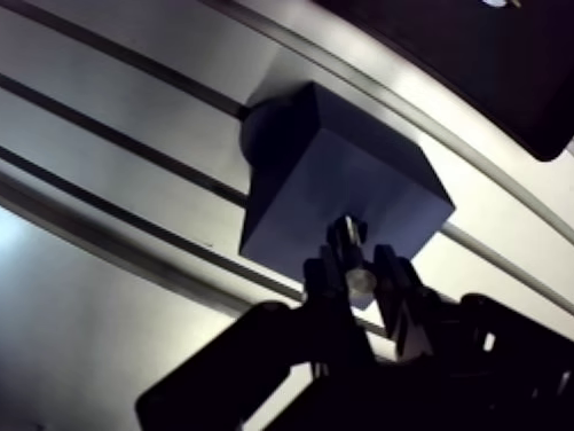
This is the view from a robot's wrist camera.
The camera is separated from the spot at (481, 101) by 23.3 centimeters.
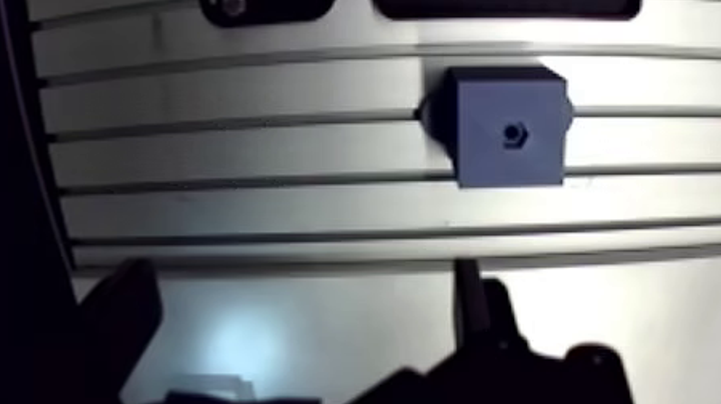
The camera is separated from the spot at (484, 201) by 49.0 centimeters.
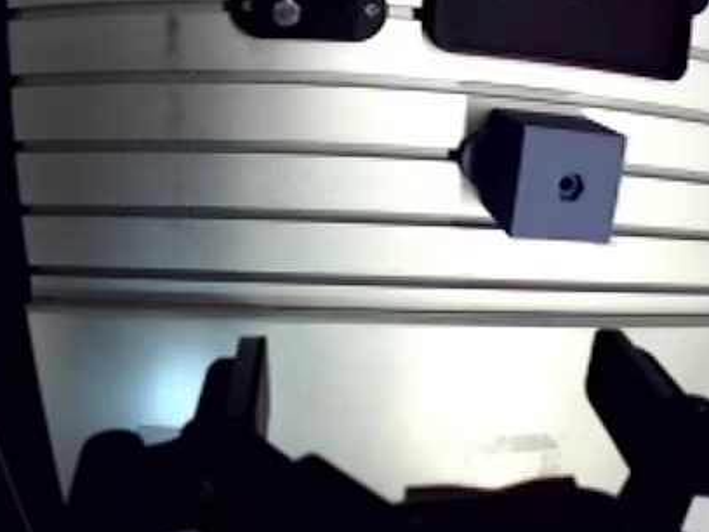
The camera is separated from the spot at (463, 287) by 51.8 centimeters.
